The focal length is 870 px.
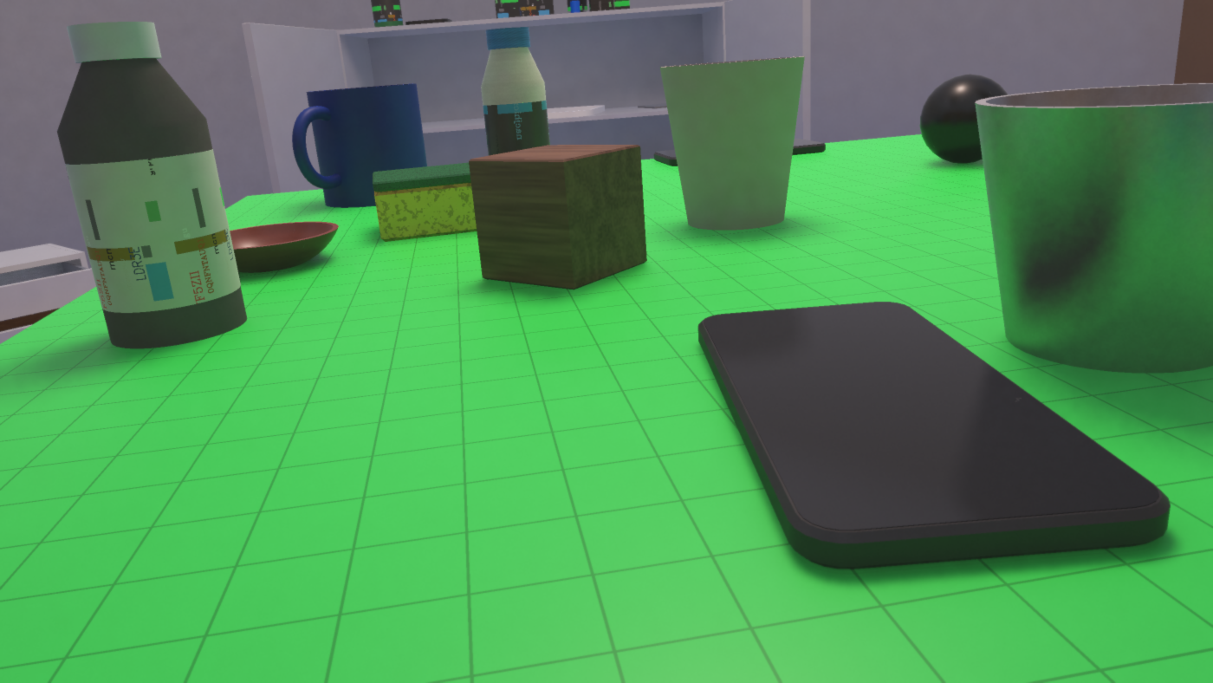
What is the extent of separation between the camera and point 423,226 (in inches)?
21.21

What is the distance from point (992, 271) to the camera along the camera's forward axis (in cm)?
36.7

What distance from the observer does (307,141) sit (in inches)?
65.25

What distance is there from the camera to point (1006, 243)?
265 millimetres

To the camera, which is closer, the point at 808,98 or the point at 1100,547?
the point at 1100,547

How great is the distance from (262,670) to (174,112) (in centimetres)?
25.8

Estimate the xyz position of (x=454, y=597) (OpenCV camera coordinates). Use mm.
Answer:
(-29, 49, 167)

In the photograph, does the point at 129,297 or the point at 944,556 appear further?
the point at 129,297

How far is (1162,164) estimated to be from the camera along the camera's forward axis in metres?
0.223

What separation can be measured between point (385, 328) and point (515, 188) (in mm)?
89

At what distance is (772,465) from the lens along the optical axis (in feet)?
0.633

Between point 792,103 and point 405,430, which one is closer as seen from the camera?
point 405,430

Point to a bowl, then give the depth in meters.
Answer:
(281,251), 0.459 meters

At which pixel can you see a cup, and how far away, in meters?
(734, 139), 0.472 meters

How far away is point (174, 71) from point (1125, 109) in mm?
3584

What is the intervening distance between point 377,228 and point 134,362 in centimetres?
27.3

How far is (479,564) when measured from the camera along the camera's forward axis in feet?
0.583

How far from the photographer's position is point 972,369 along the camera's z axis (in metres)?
0.239

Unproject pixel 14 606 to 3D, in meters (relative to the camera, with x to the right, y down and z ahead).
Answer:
(-0.119, 0.053, 0.175)
